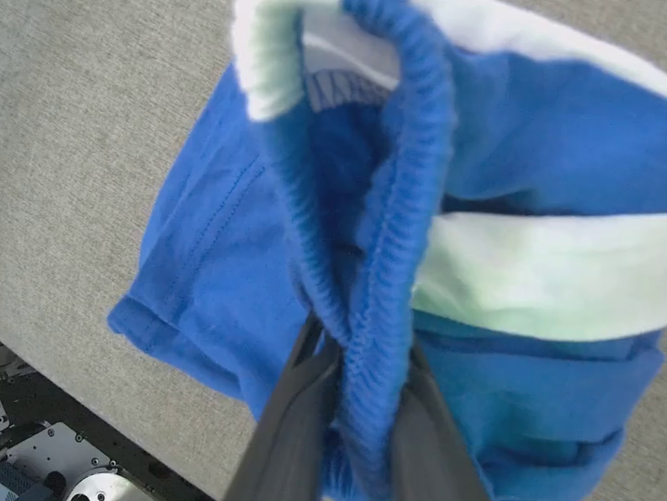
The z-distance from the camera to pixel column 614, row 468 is 15.3 centimeters.
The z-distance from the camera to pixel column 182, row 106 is 17.8 centimeters.
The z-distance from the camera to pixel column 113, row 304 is 19.8 centimeters.
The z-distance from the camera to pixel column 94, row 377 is 21.2 centimeters.
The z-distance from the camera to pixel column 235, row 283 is 16.3 centimeters.
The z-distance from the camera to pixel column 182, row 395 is 19.6 centimeters.
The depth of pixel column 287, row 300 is 15.6 centimeters.
